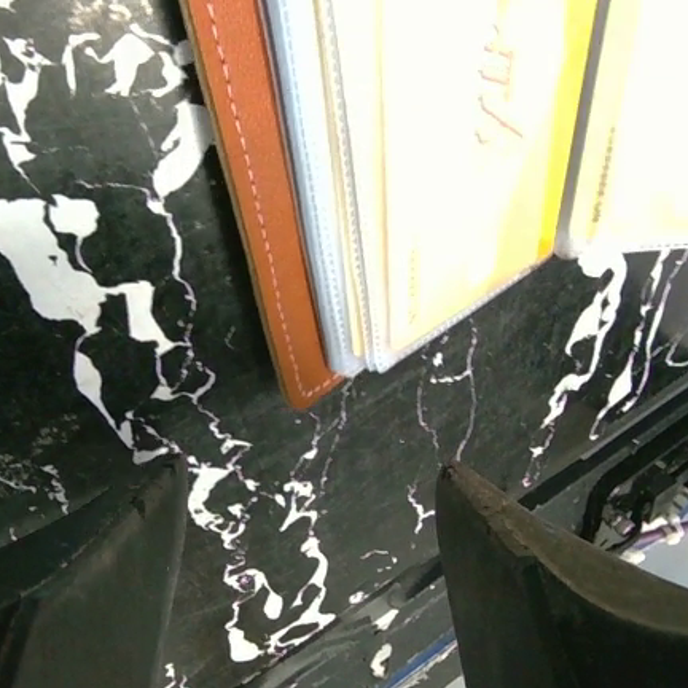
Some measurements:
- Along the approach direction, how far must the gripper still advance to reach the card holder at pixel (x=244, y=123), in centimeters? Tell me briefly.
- 2.2 cm forward.
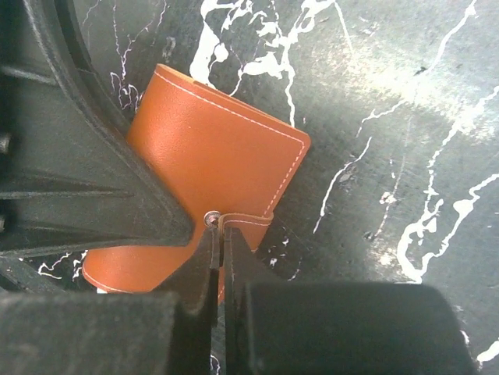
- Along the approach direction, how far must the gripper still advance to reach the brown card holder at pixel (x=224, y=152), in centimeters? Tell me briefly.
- 1.9 cm forward.
